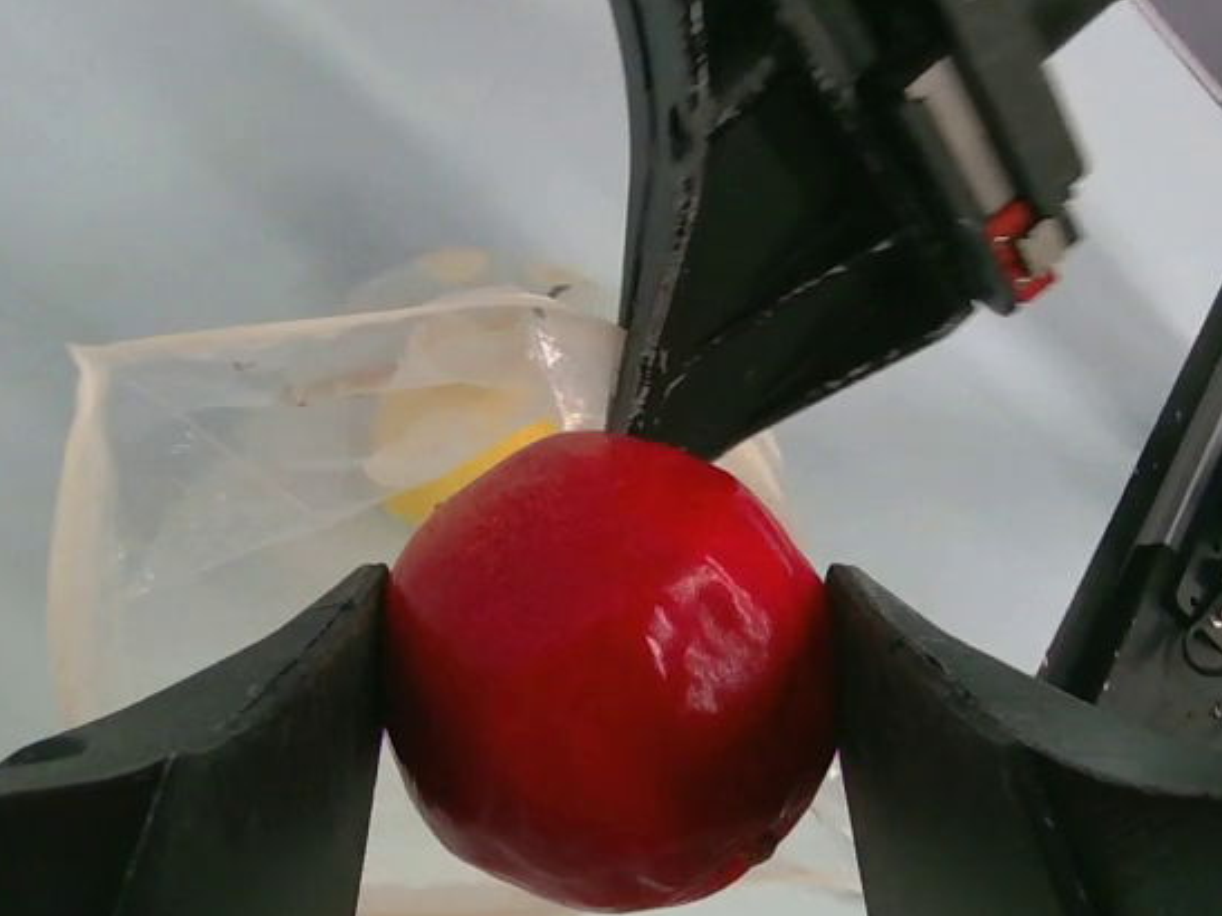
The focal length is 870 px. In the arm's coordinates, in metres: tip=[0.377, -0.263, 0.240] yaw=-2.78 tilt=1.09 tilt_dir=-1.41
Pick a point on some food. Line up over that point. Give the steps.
Food: at (611, 700)
Spot straight below the gripper: (611, 578)
Offset right in the picture ≈ -0.012 m
Offset up in the picture ≈ -0.017 m
Picture right, in the arm's axes = (cos(yaw), sin(yaw)) = (cos(-2.78), sin(-2.78)) = (-0.935, -0.354)
Picture up, in the arm's axes = (-sin(yaw), cos(yaw)) = (0.354, -0.935)
Move = offset right × picture right + offset up × picture up = -0.012 × (-0.935, -0.354) + (-0.017) × (0.354, -0.935) = (0.005, 0.020) m
Goal = tip + move = (0.377, -0.263) + (0.005, 0.020) = (0.382, -0.243) m
Distance to move = √(0.005² + 0.020²) = 0.021 m
Lined up to begin with (within 0.02 m)? 0.021 ≥ 0.02, so no
